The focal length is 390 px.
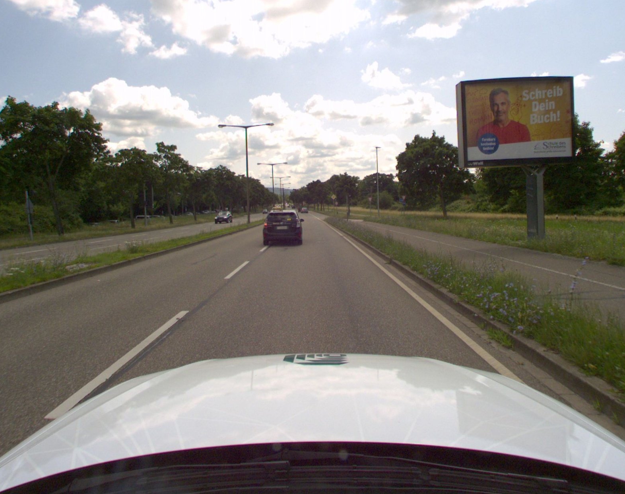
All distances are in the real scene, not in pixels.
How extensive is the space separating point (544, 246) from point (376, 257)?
185 inches

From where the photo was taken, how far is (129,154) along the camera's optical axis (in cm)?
3947

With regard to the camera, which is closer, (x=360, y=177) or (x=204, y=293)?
(x=204, y=293)

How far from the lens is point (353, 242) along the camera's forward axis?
18274mm

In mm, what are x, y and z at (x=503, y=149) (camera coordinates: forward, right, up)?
(12549, 6314, 3207)

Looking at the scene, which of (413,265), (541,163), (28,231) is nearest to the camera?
(413,265)

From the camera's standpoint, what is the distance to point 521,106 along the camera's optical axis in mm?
12360

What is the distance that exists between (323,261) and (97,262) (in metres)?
6.33

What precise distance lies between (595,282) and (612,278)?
1.76 ft

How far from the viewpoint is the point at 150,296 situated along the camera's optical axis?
715 centimetres

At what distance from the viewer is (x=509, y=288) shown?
5226 millimetres

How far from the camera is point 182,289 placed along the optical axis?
7755 millimetres

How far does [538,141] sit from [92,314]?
13391 mm

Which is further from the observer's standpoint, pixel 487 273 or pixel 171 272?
pixel 171 272

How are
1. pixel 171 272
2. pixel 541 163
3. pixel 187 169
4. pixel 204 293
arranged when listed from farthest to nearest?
pixel 187 169 > pixel 541 163 > pixel 171 272 > pixel 204 293

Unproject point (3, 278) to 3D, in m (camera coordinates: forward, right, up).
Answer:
(7.50, -5.96, -0.58)

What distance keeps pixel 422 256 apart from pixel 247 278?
4.06 metres

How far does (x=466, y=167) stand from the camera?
42.1 feet

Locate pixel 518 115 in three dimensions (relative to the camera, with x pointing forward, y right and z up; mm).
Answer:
(12392, 6796, 4272)

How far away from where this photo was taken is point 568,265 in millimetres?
8352

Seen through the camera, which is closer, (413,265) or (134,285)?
(134,285)

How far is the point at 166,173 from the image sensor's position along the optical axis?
164 ft

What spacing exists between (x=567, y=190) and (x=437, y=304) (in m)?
39.4
